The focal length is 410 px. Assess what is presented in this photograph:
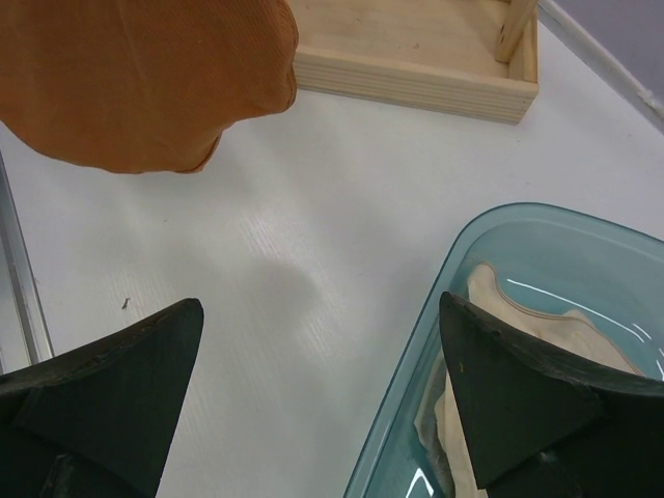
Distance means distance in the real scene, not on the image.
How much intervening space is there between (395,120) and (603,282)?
0.278 metres

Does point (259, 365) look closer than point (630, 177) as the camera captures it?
Yes

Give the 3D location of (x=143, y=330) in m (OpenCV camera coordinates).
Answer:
(-0.051, 0.021, 0.108)

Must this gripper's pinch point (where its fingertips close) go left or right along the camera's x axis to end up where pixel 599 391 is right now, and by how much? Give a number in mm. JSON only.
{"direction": "right", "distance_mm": 45}

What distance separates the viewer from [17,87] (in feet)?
0.782

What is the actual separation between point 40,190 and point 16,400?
0.467 m

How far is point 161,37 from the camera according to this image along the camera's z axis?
0.200 metres

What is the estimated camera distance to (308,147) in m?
0.468

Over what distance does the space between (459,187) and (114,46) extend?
35.0 cm

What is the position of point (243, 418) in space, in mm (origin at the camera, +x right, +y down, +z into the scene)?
(-77, 142, 349)

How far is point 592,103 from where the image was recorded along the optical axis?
1.669 ft

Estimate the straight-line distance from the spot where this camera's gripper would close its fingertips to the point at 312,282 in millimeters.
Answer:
252

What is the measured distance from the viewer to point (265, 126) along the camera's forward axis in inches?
18.89

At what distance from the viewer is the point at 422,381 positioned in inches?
13.63

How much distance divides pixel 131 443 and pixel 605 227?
37.1 centimetres

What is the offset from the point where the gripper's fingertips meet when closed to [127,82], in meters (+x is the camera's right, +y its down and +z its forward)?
(-0.111, -0.115, 0.080)

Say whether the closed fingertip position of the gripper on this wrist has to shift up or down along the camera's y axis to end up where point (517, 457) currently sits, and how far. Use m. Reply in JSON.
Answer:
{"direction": "down", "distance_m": 0.024}

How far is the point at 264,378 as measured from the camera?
0.363 metres

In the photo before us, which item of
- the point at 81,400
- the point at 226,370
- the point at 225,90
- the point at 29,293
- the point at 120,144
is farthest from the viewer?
the point at 29,293

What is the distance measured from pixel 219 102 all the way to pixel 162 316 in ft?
0.497

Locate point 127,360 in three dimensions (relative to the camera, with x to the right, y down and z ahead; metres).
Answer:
(-0.049, 0.026, 0.097)

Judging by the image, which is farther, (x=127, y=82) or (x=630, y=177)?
(x=630, y=177)

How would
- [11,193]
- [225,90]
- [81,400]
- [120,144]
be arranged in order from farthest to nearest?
1. [11,193]
2. [120,144]
3. [225,90]
4. [81,400]

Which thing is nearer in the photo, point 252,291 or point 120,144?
point 120,144

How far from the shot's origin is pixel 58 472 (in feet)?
0.242

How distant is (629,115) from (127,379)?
2.011 feet

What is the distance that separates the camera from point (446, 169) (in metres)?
0.461
